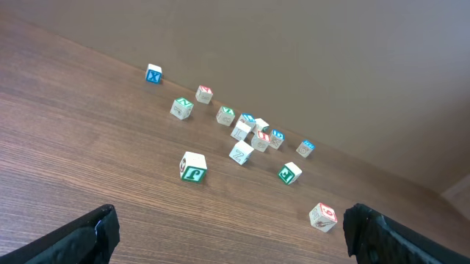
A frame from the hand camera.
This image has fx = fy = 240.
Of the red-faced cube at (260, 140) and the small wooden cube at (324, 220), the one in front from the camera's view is the small wooden cube.
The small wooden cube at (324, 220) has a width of 39 millimetres.
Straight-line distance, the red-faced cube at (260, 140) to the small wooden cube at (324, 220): 197 millimetres.
